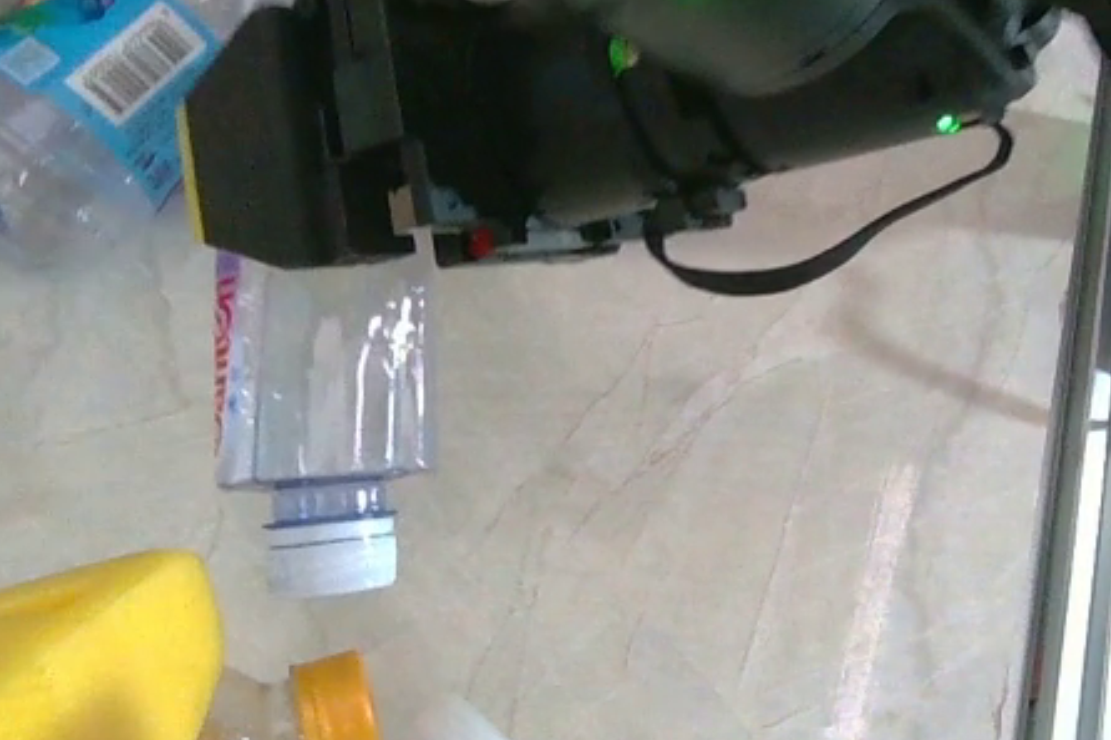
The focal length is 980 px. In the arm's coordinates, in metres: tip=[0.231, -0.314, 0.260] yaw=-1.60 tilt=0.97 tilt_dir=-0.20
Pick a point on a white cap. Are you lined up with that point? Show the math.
White cap: pixel (332, 561)
Spot straight below the gripper: (512, 708)
Gap right in the picture ≈ -0.053 m
Gap up in the picture ≈ 0.030 m
Picture right, in the arm's axes = (cos(yaw), sin(yaw)) = (cos(-1.60), sin(-1.60)) = (-0.029, -1.000)
Picture up, in the arm's axes = (-sin(yaw), cos(yaw)) = (1.000, -0.029)
Move = gap right × picture right + gap up × picture up = -0.053 × (-0.029, -1.000) + 0.030 × (1.000, -0.029) = (0.032, 0.052) m
Target = tip + move = (0.231, -0.314) + (0.032, 0.052) = (0.263, -0.262) m
Length of the move = √(0.032² + 0.052²) = 0.061 m
Lined up (within 0.02 m)? 0.061 ≥ 0.02, so no
